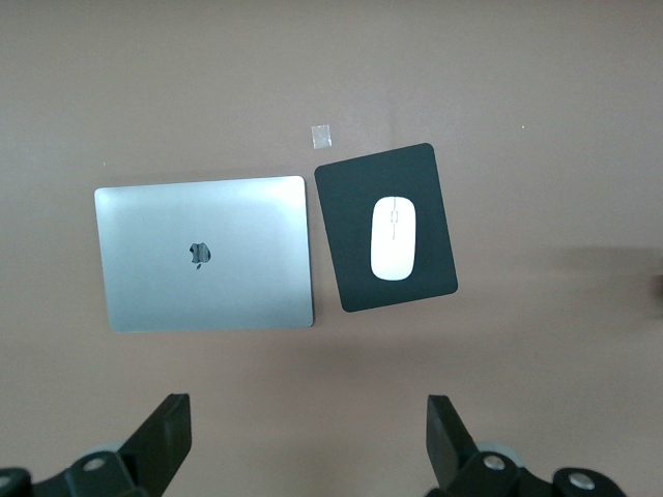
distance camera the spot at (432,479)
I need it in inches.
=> The camera is 23.3 inches from the spot at (432,479).
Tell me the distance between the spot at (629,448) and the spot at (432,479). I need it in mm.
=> The distance is about 279 millimeters.
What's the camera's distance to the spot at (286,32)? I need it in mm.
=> It's roughly 529 millimeters from the lens.
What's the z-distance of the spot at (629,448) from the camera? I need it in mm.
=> It's roughly 563 millimeters from the lens.
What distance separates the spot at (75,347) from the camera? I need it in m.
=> Its depth is about 0.610 meters.
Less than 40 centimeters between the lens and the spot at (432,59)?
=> No.
